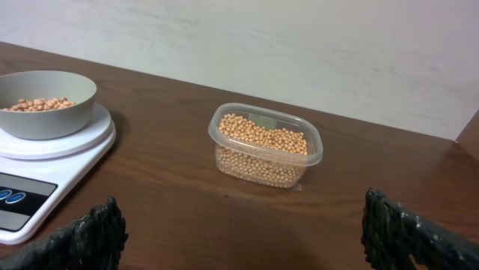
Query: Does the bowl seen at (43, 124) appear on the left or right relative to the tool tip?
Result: left
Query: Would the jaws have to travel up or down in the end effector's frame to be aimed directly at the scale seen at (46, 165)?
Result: down
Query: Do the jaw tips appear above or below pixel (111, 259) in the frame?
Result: above
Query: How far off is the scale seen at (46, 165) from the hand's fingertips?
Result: 11.4 in
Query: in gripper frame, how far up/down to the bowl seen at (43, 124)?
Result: 1.3 in down
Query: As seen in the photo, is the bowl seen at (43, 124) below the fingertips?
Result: no
